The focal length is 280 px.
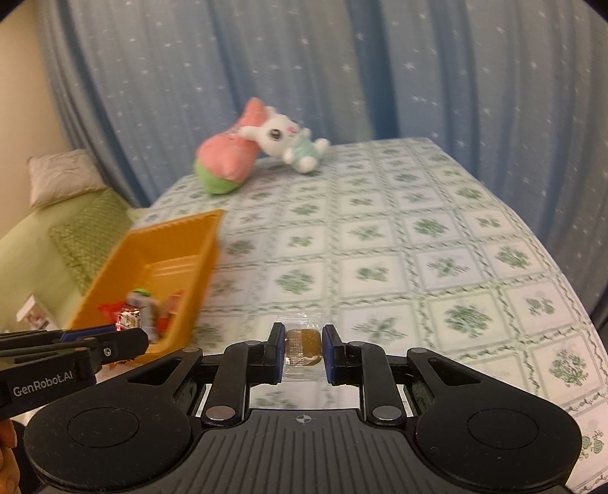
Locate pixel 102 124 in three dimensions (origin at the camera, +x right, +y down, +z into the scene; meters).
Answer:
(-1.035, -0.718, 1.067)

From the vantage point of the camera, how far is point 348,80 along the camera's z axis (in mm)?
650

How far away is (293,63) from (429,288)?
31.15 inches

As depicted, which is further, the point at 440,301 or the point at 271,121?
the point at 271,121

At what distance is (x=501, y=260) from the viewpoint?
31.2 cm

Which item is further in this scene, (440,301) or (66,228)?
(66,228)

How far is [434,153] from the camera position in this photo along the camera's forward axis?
59.7 cm

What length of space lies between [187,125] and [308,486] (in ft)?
3.871

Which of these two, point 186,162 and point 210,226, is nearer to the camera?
point 210,226

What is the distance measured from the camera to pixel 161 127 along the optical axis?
101.6cm

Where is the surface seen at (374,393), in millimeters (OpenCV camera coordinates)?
(18, 33, 65)

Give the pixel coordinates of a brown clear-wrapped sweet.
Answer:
(303, 348)

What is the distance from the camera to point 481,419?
4.8 centimetres

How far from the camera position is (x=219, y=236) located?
1.642ft

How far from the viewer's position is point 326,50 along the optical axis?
61.6 cm

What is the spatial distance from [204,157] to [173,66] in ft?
1.949

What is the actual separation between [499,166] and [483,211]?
502mm

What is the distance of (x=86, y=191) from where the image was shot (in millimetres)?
1092
